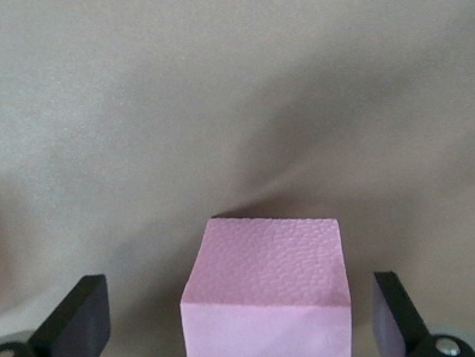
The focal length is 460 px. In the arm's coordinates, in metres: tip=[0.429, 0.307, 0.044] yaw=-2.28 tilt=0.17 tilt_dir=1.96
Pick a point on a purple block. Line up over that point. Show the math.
Purple block: pixel (265, 301)
Going straight down, the gripper lands at: (241, 280)
Error right in the picture ~ 0.009 m
Error up in the picture ~ 0.001 m
Picture right, in the arm's axes = (cos(yaw), sin(yaw)) = (cos(-2.28), sin(-2.28)) = (-0.651, -0.759)
Picture up, in the arm's axes = (-sin(yaw), cos(yaw)) = (0.759, -0.651)
Move = error right * picture right + error up * picture up = 0.009 * (-0.651, -0.759) + 0.001 * (0.759, -0.651) = (-0.005, -0.007) m
Goal = tip + move = (0.429, 0.307) + (-0.005, -0.007) = (0.424, 0.300) m
Distance to move = sqrt((-0.005)**2 + (-0.007)**2) = 0.009 m
Already lined up (within 0.02 m)? 0.009 < 0.02, so yes
